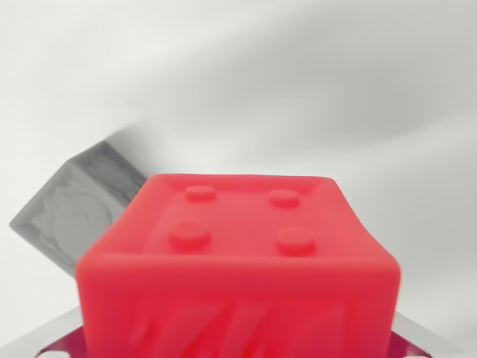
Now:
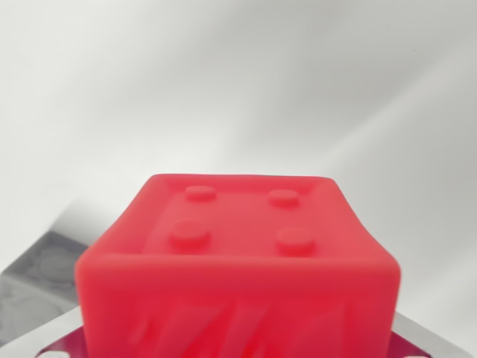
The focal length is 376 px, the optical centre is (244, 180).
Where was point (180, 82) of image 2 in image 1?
[281, 47]
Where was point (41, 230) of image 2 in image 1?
[95, 137]
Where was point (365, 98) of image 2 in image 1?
[431, 120]
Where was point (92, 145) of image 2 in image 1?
[177, 76]
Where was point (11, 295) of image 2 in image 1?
[67, 185]
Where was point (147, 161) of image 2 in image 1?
[221, 108]
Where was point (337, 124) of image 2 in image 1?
[399, 134]
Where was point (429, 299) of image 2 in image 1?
[414, 314]
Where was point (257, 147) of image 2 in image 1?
[324, 130]
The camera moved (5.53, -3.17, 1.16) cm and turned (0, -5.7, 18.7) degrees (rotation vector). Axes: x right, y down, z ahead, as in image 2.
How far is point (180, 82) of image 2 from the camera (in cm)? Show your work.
Same point in image 1: (281, 47)
Lens distortion: small
With the camera's turn undone = (281, 47) rotated by (0, 5.7, -18.7) degrees = (273, 35)
Shift in x = 273 - 180 = 93 px
Pixels from centre = 273 - 244 = 29 px
Depth = (focal length * move right - pixels from centre * move ahead) / shift = (376 * 5.53 - 29 * 1.16) / 93 = (2079.28 - 33.64) / 93 = 2045.64 / 93 = 22.0 cm
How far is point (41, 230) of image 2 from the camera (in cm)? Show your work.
Same point in image 1: (95, 137)
Lens distortion: small
With the camera's turn undone = (95, 137) rotated by (0, 5.7, -18.7) degrees = (131, 181)
Shift in x = 131 - 41 = 90 px
Pixels from centre = 131 - 244 = -113 px
Depth = (focal length * move right - pixels from centre * move ahead) / shift = (376 * 5.53 - (-113) * 1.16) / 90 = (2079.28 - (-131.08)) / 90 = 2210.36 / 90 = 24.6 cm
